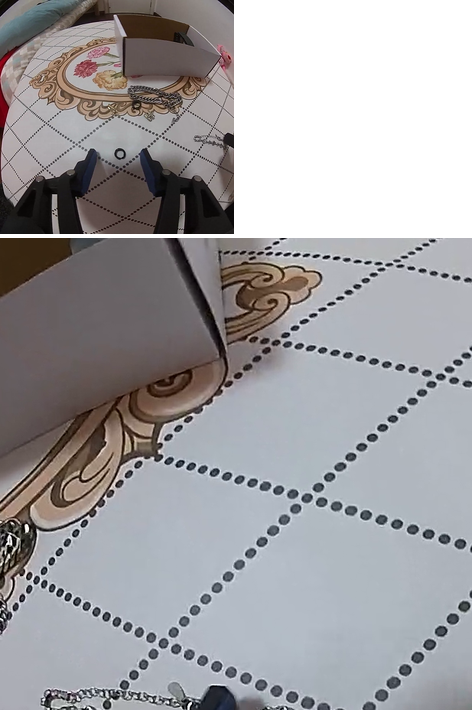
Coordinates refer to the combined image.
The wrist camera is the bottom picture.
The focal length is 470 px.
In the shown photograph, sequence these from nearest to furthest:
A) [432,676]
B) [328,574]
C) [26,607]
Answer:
1. [432,676]
2. [328,574]
3. [26,607]

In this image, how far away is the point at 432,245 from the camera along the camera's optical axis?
17.9 cm

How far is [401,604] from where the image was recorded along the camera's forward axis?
11.6 centimetres

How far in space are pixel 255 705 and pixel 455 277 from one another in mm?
172

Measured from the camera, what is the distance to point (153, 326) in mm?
158

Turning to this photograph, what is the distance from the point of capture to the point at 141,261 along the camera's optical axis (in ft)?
0.44

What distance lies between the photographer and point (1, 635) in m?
0.16

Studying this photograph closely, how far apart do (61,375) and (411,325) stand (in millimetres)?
129

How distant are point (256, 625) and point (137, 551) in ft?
0.16

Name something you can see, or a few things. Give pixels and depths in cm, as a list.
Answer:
- box (48, 337): 15.1 cm

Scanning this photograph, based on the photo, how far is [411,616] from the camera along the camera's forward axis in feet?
0.37

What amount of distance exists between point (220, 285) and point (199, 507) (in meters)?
0.10

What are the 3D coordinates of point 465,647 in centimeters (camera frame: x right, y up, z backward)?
(5.8, -4.4, -10.5)

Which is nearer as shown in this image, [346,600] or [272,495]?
[346,600]

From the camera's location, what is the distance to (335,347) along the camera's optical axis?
16.3 centimetres

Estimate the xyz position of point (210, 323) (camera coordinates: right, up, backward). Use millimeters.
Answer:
(-11, 54, -163)

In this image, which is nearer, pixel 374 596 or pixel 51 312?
pixel 374 596

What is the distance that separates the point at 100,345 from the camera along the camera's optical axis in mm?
161
